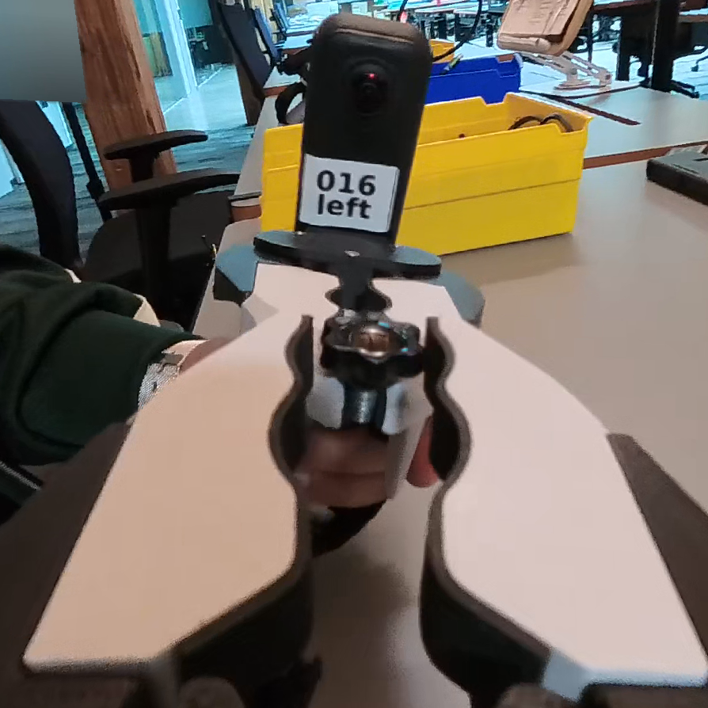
Answer this for the image: the spot at (705, 45) closer to the camera than the spot at (444, 279)?
=> No
Please determine how far apart the spot at (31, 683) and the spot at (444, 279) are. Report lengths in mm. Just the number.
=> 193
How much extra distance from the camera does the spot at (409, 240) have compared with the spot at (31, 683)? Report lengths in mm. Just the number.
=> 503
The spot at (318, 93) vs the spot at (242, 427): is the first one nearer the camera?
=> No
Depth reading at the spot at (581, 277)? Report lengths in mm. Just the number.
=> 501
